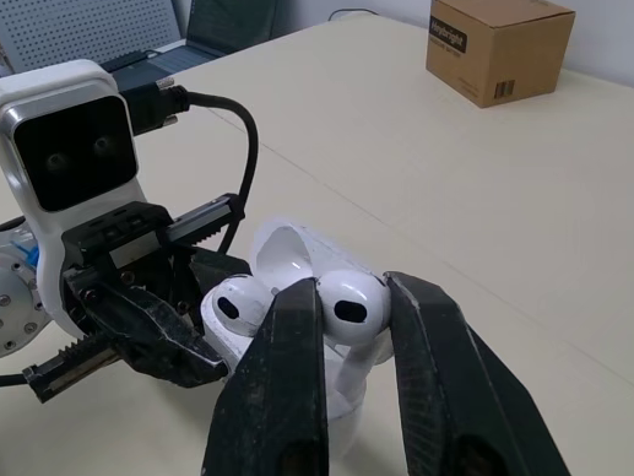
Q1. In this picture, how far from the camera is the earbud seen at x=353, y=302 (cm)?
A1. 9.3

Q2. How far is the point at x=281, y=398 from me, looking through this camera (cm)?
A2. 6.3

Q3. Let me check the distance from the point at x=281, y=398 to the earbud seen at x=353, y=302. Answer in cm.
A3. 3.3

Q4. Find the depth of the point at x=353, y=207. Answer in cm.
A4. 45.0

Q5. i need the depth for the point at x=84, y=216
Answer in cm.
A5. 18.7

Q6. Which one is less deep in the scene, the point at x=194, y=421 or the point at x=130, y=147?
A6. point at x=130, y=147

